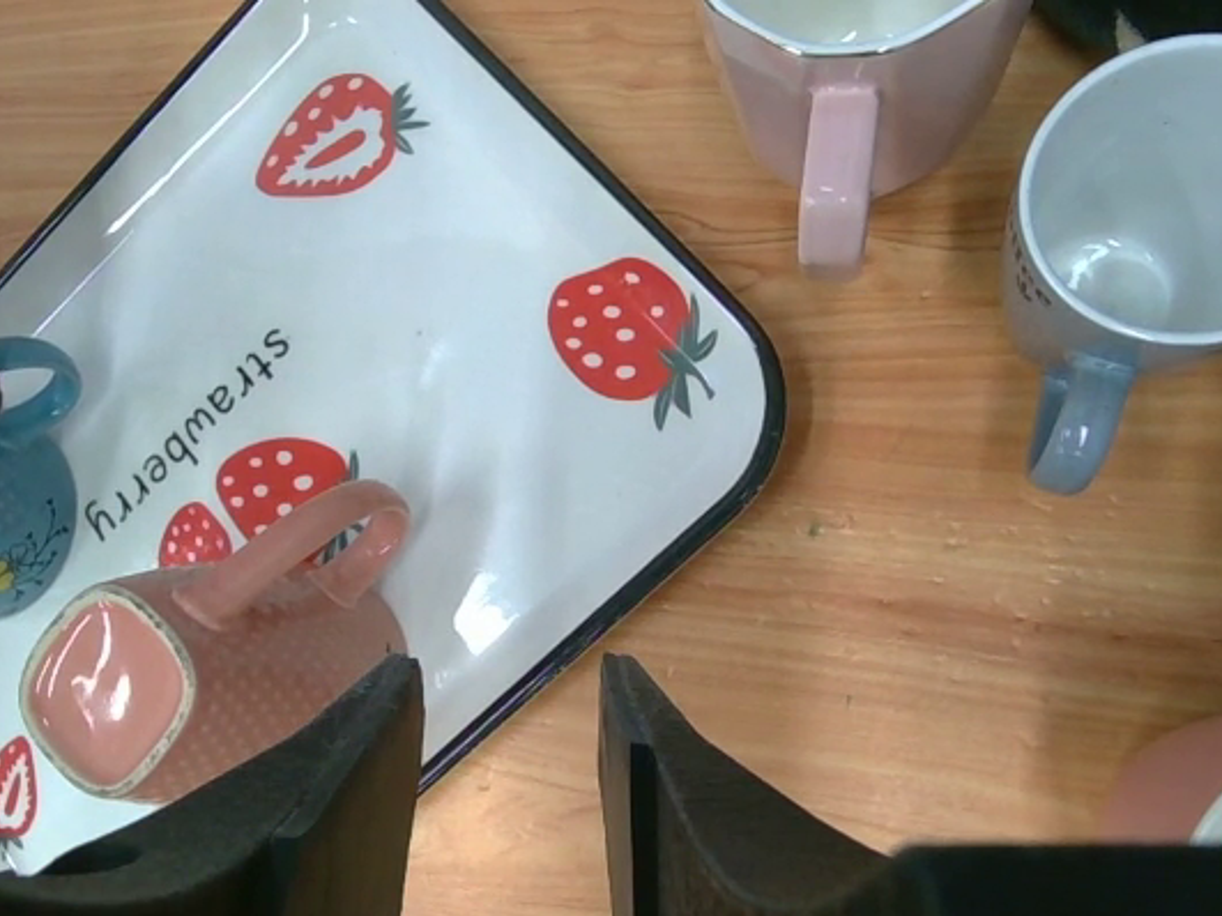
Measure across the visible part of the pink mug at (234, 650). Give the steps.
True size ≈ 10.7 cm
Edges: (33, 734), (373, 593)
Size in the image = sqrt((373 - 33)^2 + (734 - 593)^2) = 368 px
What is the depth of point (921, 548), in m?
0.303
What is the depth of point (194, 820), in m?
0.084
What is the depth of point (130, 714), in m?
0.251
